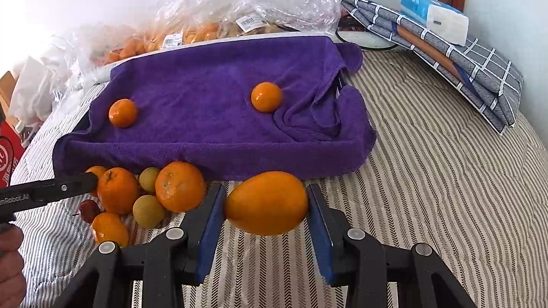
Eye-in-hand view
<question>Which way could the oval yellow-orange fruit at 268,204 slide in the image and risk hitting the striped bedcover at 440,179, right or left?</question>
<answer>right</answer>
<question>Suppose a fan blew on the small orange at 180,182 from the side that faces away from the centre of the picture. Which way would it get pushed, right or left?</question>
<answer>right</answer>
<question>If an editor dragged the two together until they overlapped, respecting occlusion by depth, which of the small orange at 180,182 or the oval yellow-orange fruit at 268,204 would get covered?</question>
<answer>the small orange</answer>
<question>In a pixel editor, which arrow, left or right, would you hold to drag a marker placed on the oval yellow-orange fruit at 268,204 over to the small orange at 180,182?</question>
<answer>left</answer>
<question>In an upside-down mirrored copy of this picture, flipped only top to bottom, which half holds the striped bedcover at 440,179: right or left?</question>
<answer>right</answer>
